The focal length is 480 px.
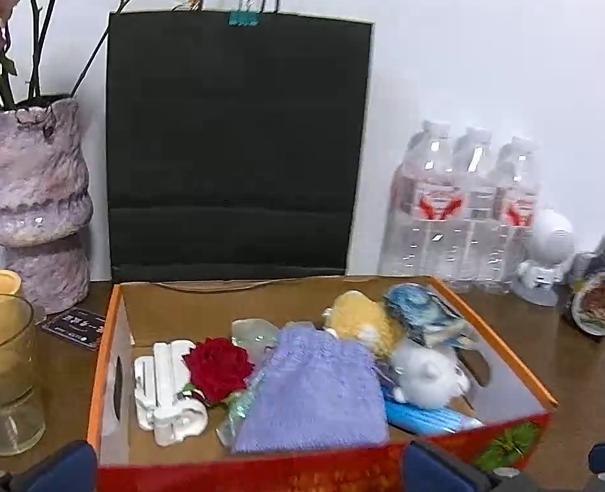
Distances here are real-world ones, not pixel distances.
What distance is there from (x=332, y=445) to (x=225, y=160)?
0.957 feet

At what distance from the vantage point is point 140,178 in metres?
0.450

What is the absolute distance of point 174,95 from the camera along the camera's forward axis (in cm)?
42.8

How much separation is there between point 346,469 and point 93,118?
45.1 centimetres

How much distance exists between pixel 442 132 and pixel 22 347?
50.0 centimetres

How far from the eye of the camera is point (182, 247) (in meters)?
0.484

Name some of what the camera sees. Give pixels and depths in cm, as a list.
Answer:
- black paper bag [235,149]: 45.8 cm
- purple cloth [310,399]: 31.9 cm

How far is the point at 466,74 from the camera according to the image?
1.878 ft

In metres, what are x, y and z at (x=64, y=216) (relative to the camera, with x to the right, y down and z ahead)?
(-0.243, -0.037, 0.456)

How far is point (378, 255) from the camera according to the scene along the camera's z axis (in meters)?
0.657

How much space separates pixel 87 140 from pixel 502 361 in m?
0.487

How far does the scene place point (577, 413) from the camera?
41.5 centimetres

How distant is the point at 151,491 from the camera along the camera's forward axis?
0.785ft

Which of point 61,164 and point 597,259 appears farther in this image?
point 597,259

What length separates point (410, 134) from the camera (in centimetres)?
59.5

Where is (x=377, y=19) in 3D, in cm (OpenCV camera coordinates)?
(9.4, -27.5, 53.1)

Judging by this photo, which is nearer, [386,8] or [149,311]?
[149,311]

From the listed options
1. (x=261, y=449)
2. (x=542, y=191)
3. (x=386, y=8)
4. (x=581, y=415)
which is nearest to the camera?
(x=261, y=449)
